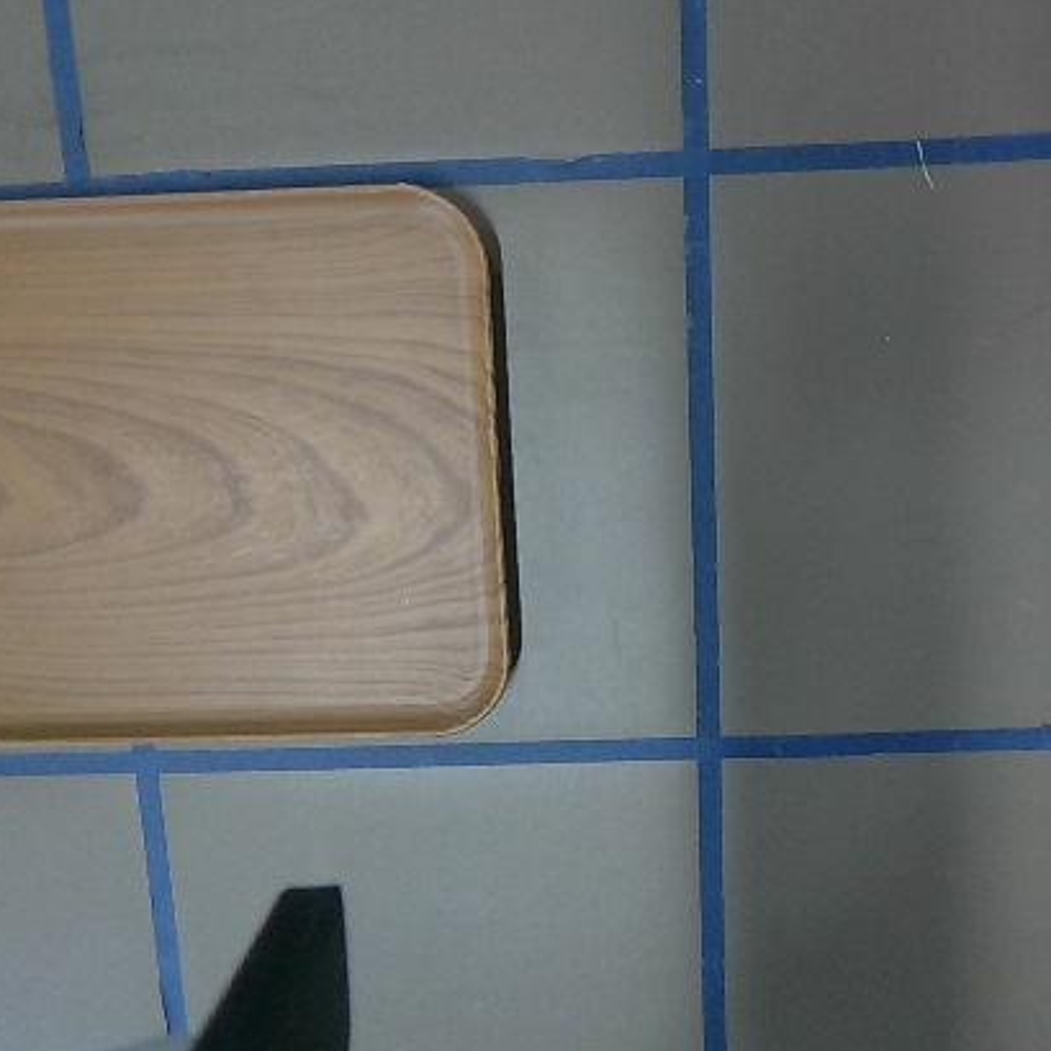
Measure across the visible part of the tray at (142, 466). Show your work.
Physical span ≈ 22.5 cm
Opposite edges: (136, 198), (147, 735)
Apparent span = √((147 - 136)² + (735 - 198)²) = 537 px
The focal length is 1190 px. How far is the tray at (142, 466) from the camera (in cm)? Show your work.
Depth = focal length × physical span / apparent span = 1190 × 22.5 / 537 = 49.9 cm
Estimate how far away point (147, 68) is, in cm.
46.0
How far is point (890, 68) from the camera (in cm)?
45.1
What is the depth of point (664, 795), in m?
0.51
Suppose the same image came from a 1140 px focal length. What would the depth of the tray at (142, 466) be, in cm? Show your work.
Depth = focal length × physical span / apparent span = 1140 × 22.5 / 537 = 47.8 cm
